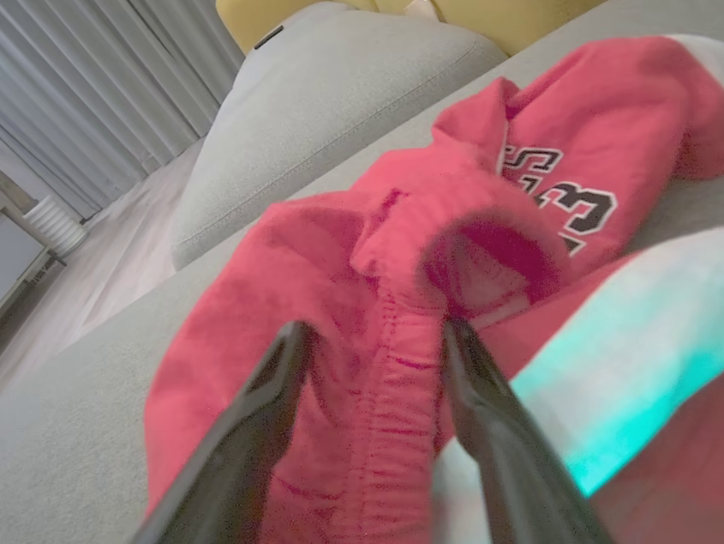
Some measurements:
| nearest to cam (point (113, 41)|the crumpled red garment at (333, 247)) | crumpled red garment at (333, 247) |
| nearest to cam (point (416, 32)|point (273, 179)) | point (273, 179) |
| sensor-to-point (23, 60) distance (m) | 3.15 |
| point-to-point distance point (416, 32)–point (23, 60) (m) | 3.75 |
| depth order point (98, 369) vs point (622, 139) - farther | point (98, 369) |
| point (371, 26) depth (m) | 0.88 |
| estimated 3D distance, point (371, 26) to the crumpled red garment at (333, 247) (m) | 0.88 |
